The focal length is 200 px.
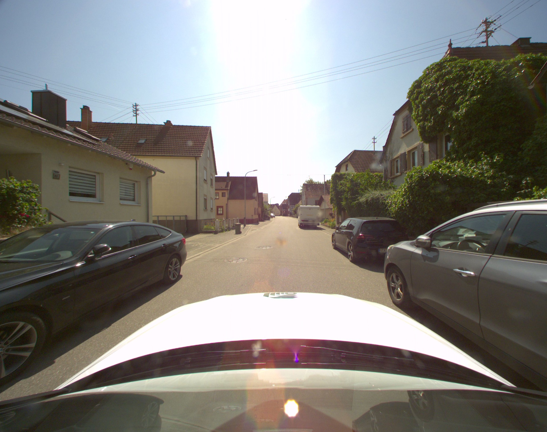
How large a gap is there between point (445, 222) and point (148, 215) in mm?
13488

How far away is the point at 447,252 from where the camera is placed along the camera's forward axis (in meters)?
2.37

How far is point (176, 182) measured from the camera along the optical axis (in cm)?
1719

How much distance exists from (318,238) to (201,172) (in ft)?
39.5

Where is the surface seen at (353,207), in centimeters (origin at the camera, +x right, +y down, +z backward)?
(496, -47, -1328)

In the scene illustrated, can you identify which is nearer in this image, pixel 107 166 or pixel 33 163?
pixel 33 163

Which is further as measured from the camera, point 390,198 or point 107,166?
point 107,166

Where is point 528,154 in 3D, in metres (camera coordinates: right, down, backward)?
(7.29, -1.71, -5.94)

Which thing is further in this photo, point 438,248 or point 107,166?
point 107,166

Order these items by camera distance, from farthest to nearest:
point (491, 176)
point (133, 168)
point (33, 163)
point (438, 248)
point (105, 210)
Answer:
1. point (133, 168)
2. point (105, 210)
3. point (33, 163)
4. point (491, 176)
5. point (438, 248)

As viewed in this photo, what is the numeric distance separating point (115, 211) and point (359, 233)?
35.9ft

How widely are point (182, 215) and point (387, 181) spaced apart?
16.6 meters

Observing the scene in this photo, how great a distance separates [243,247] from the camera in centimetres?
1031

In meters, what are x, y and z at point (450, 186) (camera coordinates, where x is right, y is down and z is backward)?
(4.98, -0.79, -5.89)

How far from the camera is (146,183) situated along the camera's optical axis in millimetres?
11945

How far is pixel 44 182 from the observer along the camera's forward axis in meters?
7.07

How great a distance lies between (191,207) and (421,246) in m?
17.6

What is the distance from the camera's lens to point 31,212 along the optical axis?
5170mm

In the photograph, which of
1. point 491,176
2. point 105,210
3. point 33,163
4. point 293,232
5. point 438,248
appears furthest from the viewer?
point 293,232

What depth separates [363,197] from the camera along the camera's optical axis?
444 inches

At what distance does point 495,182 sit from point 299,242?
26.6ft

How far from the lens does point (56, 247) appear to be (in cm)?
379

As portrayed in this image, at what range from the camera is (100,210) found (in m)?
9.10
